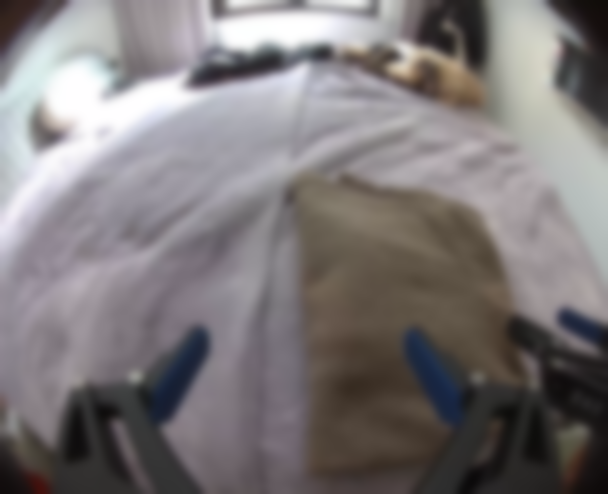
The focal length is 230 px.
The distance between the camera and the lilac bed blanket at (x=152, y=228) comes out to 9.6 inches.
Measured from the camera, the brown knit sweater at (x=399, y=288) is 6.6 inches away.
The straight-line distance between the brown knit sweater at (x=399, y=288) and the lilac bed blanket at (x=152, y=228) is 11.0 inches.
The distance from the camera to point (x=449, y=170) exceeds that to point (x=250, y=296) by 5.0 inches.
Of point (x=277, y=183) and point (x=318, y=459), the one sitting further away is point (x=277, y=183).
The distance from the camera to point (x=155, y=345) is 6.8 inches.
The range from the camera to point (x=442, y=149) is 14.5 inches.
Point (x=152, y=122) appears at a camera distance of 15.1 inches.
